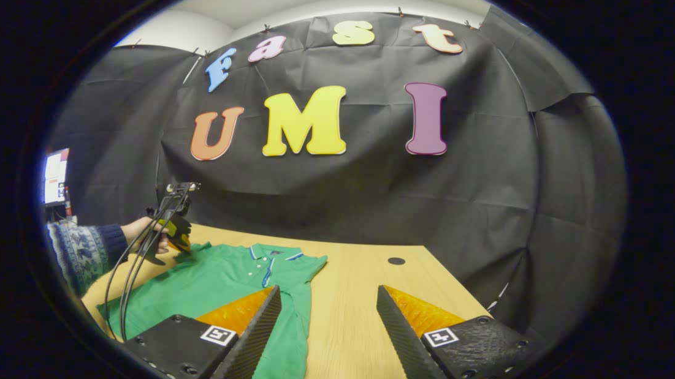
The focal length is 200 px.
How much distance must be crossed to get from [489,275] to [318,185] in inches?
30.71

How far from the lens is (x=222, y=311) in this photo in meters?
0.08

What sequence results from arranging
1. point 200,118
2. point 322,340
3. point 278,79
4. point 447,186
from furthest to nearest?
1. point 200,118
2. point 278,79
3. point 447,186
4. point 322,340

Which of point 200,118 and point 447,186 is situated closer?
point 447,186

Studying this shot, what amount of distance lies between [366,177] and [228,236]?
1.958 feet

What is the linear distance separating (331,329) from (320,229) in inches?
19.73

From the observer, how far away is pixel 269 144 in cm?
74.5

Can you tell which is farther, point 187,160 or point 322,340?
point 187,160

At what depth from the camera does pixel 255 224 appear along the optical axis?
0.78 meters

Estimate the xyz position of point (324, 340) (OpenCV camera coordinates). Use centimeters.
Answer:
(-2.0, 27.2, 22.2)

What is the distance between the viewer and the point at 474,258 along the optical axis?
53.7cm

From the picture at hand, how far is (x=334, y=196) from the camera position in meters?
0.71

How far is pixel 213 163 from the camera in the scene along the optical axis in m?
0.78

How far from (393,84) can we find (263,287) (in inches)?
32.27

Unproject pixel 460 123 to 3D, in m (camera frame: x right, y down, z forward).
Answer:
(0.432, -0.271, 0.551)

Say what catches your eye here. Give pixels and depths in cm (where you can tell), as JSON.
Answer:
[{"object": "shirt", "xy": [225, 278], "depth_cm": 36.9}, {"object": "lit screen", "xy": [54, 177]}]

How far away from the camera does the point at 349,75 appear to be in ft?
2.14

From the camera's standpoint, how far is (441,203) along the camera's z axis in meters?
0.62
